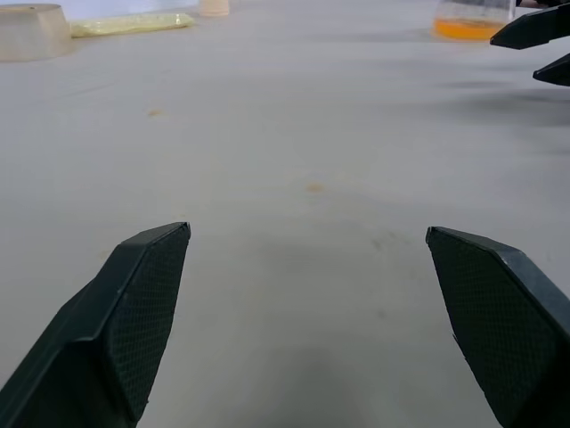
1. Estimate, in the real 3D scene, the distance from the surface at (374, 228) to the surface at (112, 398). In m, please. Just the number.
0.120
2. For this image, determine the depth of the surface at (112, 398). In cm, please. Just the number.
6.2
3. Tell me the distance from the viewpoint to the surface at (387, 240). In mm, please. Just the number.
148
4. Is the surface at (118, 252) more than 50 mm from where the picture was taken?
Yes.
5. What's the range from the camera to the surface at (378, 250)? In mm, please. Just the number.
143
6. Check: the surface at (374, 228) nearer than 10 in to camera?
Yes.
